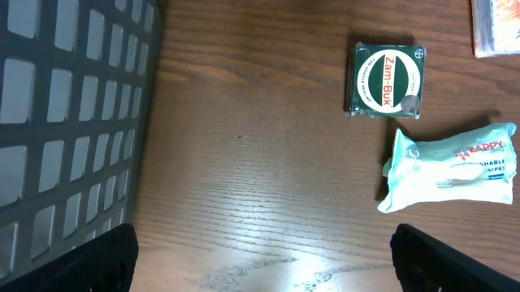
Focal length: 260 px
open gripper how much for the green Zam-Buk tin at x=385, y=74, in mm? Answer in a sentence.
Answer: The span of the green Zam-Buk tin at x=385, y=74 from edge to edge is 63 mm.
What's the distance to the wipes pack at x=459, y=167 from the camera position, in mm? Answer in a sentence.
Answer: The estimated depth of the wipes pack at x=459, y=167 from the camera is 224 mm.
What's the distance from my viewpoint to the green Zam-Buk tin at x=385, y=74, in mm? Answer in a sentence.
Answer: From the viewpoint of this photo, the green Zam-Buk tin at x=385, y=74 is 231 mm away.
